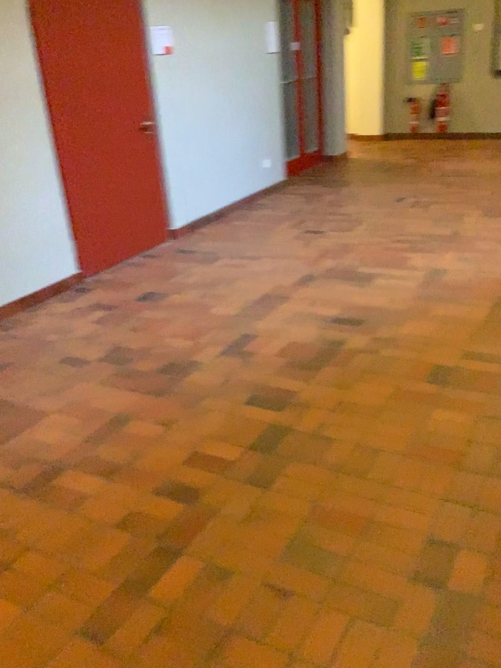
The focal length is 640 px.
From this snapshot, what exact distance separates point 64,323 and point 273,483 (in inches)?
84.7

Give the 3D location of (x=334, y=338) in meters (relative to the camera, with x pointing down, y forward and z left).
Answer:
(0.03, 3.60, -0.47)

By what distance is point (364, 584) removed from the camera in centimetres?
198

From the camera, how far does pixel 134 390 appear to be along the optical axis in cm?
323

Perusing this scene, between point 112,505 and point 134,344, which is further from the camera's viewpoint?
point 134,344

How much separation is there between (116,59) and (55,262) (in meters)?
1.60

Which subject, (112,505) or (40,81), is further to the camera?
(40,81)

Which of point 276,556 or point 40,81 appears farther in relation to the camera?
point 40,81

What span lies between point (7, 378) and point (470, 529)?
8.09ft

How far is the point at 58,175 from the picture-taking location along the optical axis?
181 inches

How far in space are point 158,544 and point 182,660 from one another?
1.57 ft

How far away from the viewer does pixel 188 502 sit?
241cm

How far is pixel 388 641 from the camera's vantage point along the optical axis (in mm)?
1785

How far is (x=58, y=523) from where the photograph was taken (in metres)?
2.35

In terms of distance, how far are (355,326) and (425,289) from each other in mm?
727

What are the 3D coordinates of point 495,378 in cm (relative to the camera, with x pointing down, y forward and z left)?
(21, 307, -117)

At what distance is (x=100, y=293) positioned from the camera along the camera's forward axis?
14.9 ft

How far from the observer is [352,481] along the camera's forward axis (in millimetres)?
2450

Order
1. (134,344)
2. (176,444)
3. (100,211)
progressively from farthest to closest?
(100,211) > (134,344) > (176,444)

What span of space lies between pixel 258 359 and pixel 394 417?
0.88 metres

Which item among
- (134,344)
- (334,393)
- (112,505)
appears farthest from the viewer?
(134,344)

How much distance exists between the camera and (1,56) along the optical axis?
4026 mm

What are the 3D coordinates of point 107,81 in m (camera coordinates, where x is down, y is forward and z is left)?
(-1.89, 4.82, 1.07)
